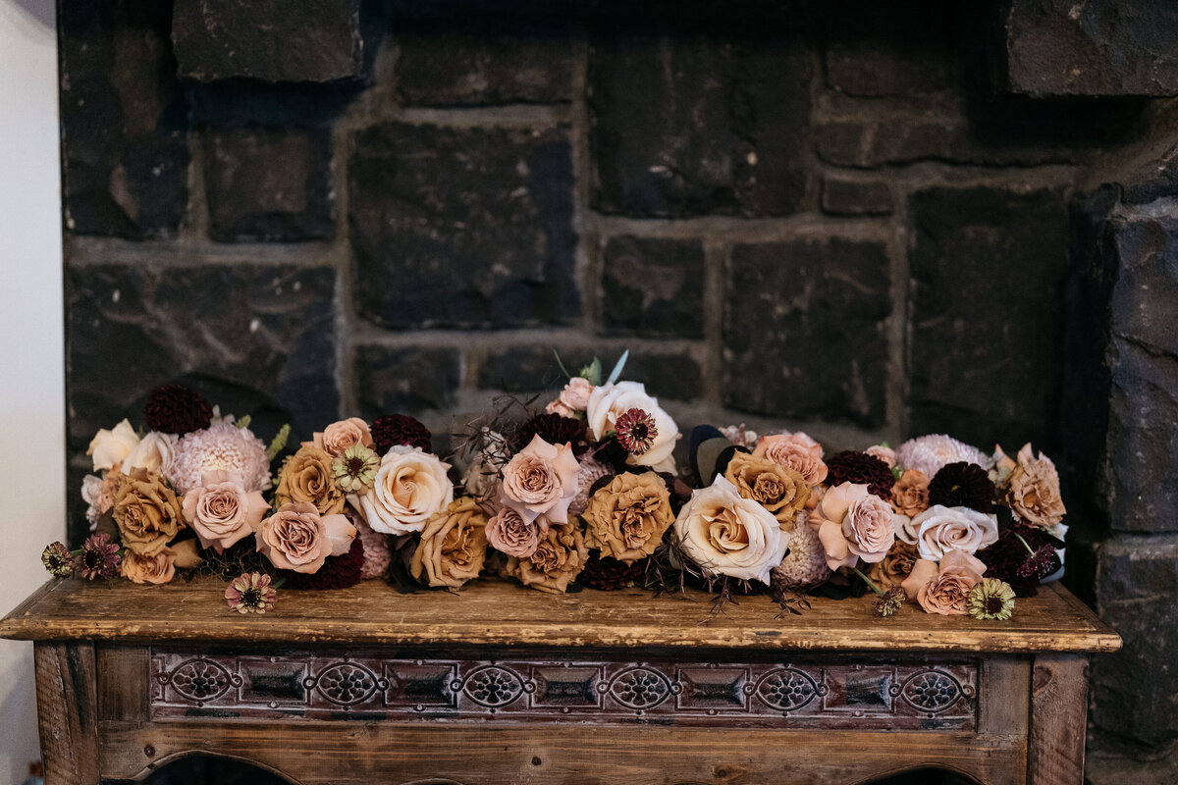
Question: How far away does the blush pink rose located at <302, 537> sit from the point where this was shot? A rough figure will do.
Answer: 1.10 m

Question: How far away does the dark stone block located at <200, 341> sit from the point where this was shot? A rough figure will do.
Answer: 1.34 m

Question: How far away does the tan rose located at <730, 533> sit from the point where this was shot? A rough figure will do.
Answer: 1.08 m

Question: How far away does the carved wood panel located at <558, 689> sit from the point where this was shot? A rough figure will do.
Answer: 1.08 m

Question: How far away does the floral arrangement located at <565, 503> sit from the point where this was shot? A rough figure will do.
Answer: 1.10 m

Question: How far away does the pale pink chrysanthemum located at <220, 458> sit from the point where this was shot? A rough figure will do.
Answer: 1.16 m

